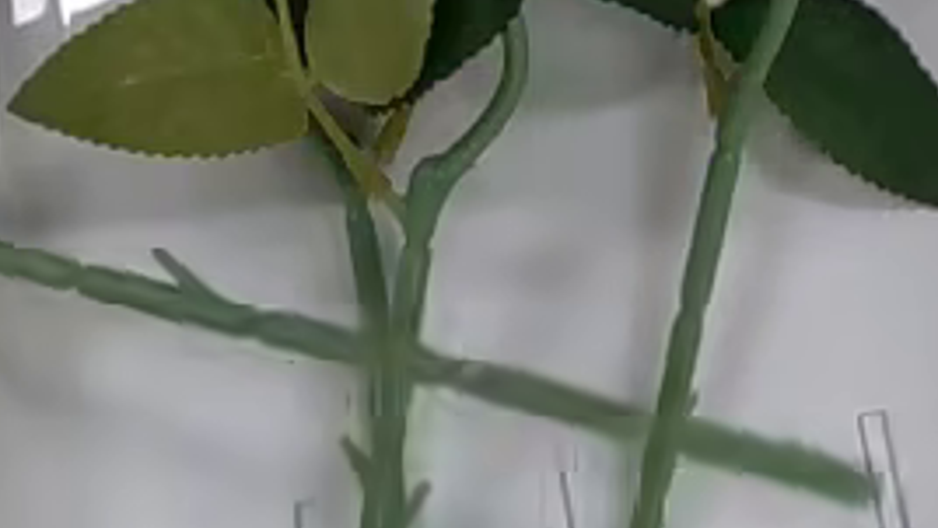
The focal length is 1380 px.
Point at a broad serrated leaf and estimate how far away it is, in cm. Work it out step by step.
Location: (208, 64)
Edge pixels: (52, 128), (282, 44)
Apparent span = √((282 - 52)² + (128 - 44)²) = 245 px
True span ≈ 3.7 cm
Depth = focal length × true span / apparent span = 1380 × 3.7 / 245 = 20.8 cm
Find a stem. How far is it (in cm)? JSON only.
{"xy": [656, 477], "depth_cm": 25.3}
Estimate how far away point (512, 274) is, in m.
0.263
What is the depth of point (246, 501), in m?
0.262
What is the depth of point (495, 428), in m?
0.259
